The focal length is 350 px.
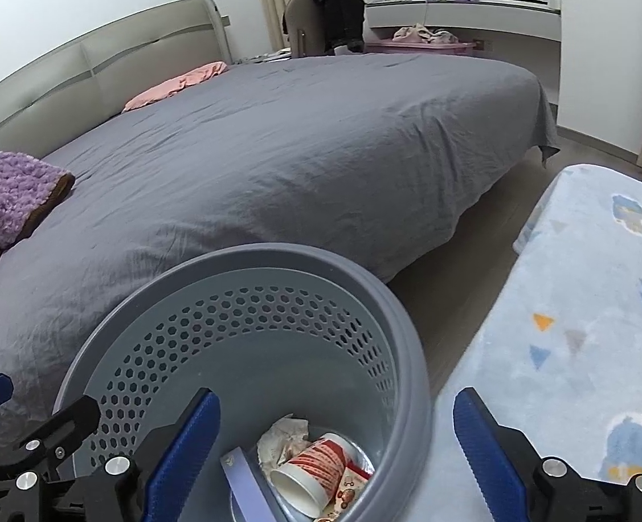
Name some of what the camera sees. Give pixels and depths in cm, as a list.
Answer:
- grey perforated basket (250, 257): 28.7 cm
- snack wrapper (340, 496): 30.2 cm
- red-and-white paper cup (313, 472): 30.3 cm
- lavender box (250, 502): 30.3 cm

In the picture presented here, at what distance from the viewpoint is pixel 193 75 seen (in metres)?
1.81

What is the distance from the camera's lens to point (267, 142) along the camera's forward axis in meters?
0.48

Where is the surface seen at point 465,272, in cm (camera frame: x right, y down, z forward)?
(38.8, 2.4, 89.2)

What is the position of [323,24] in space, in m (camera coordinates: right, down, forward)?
(-0.005, -1.392, 1.704)

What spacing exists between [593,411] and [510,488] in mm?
140

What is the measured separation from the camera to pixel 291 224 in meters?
0.43

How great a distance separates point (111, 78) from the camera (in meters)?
1.65

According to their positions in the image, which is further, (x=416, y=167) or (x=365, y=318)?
(x=416, y=167)

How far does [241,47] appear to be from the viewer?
92.32 inches

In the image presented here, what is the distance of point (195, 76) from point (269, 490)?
213.6 centimetres

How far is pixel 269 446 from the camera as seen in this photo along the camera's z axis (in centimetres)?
36.9

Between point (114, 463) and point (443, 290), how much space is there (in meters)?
0.87

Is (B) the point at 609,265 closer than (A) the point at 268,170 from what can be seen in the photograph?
Yes

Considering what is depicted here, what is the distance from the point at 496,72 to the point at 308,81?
0.52m

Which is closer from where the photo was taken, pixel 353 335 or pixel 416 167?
pixel 353 335

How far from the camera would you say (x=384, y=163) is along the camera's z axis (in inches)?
19.92

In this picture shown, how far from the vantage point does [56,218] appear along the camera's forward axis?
1.573 feet
